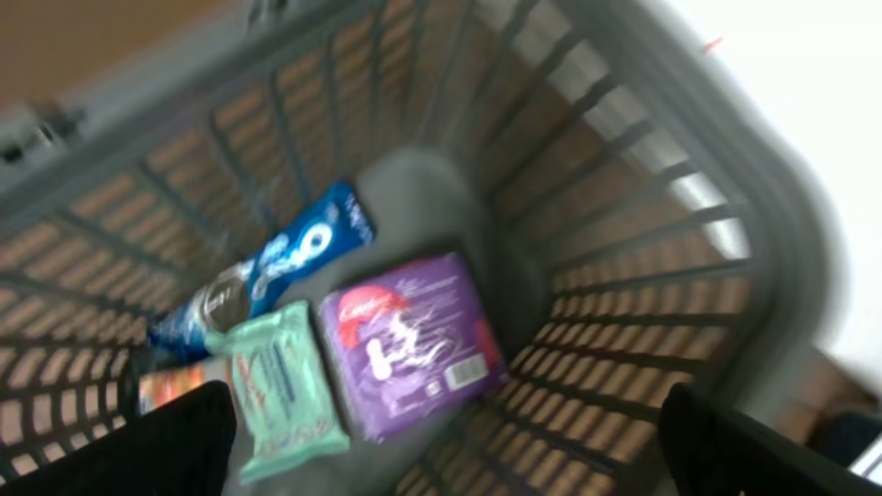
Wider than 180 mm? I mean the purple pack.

No

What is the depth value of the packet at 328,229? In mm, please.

~391 mm

